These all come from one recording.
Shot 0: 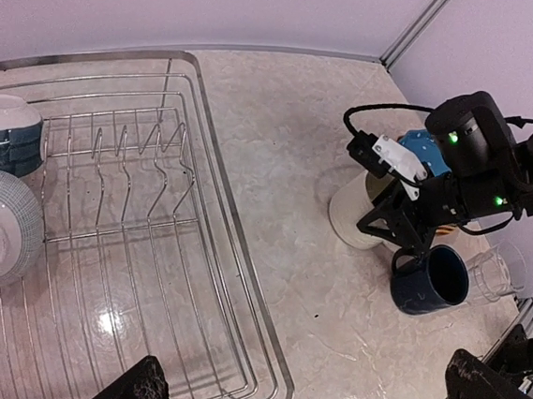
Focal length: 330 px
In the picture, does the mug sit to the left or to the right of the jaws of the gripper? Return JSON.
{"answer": "right"}
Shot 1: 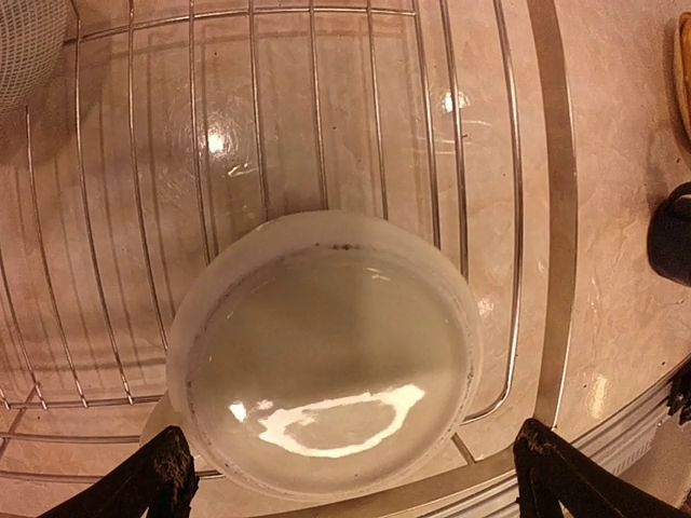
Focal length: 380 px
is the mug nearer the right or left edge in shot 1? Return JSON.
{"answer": "right"}
